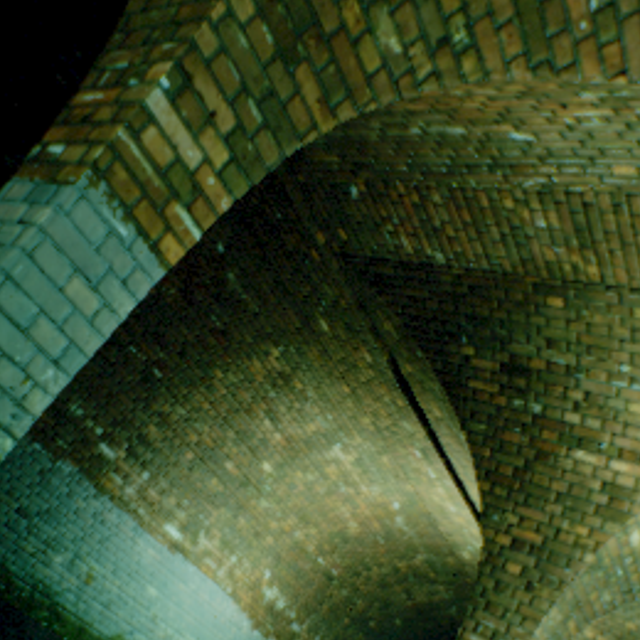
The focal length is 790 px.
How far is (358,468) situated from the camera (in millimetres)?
10464

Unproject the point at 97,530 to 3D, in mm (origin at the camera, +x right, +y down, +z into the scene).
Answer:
(-2631, 2490, 8811)

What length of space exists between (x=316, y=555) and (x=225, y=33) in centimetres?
980

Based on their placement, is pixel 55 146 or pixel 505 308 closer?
pixel 55 146

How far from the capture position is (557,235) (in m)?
5.49

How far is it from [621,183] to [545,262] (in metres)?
0.99

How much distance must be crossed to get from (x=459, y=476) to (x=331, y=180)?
453 centimetres

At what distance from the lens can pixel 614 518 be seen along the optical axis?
592 centimetres

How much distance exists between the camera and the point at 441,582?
12.6 m

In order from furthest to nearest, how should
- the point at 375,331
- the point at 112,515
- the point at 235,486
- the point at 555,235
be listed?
1. the point at 235,486
2. the point at 112,515
3. the point at 375,331
4. the point at 555,235

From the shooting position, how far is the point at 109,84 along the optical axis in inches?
116

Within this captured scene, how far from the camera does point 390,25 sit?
3248 millimetres

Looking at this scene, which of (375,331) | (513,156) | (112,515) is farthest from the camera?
(112,515)

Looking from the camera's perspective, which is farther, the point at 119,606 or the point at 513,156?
the point at 119,606

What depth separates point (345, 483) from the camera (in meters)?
10.7

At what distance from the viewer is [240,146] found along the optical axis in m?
3.02

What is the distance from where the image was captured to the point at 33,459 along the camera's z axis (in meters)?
8.07

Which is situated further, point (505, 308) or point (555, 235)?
point (505, 308)

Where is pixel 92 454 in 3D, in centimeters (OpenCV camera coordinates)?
(-259, 154, 861)

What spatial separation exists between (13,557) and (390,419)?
445 cm

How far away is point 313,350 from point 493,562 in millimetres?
3308

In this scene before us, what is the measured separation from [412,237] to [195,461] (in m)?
4.65

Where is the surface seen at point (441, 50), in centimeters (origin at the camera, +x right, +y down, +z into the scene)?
(47, -105, 340)
